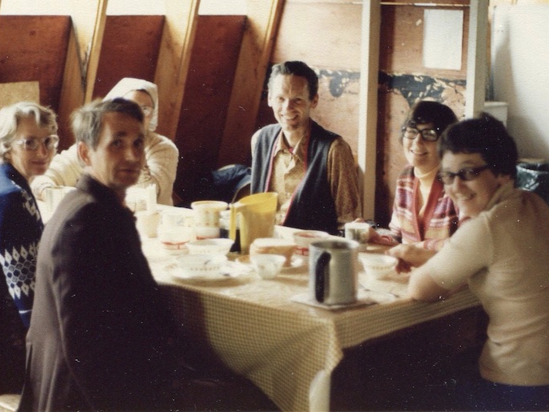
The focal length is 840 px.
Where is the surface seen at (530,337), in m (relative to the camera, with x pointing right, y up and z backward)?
(0.66, -0.34, -2.18)

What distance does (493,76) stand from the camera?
256 inches

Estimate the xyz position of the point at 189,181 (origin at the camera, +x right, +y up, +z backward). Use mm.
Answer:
(-610, 175, -6038)

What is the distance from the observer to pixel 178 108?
542 centimetres

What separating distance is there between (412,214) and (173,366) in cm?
119

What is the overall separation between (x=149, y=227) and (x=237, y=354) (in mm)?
915

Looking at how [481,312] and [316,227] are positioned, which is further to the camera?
[316,227]

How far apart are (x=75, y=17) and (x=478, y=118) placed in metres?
3.22

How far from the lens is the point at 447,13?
4946 millimetres

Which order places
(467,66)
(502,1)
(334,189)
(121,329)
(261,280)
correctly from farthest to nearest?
(502,1), (467,66), (334,189), (261,280), (121,329)

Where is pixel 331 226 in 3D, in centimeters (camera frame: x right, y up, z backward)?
(25, -9, -367)

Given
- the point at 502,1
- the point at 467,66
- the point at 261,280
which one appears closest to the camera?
the point at 261,280

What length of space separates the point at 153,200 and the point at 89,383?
1.26 meters

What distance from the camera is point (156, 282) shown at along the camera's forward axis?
238 centimetres

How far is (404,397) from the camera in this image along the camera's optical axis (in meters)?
2.71

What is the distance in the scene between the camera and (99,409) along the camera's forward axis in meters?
2.14

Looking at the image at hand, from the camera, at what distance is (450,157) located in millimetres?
2293

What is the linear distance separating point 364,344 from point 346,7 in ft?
10.2

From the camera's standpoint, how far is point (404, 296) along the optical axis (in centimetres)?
238

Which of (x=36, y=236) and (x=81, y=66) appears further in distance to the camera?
(x=81, y=66)

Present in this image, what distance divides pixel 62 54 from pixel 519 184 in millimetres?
3072

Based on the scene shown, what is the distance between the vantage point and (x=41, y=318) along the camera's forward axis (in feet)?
7.31
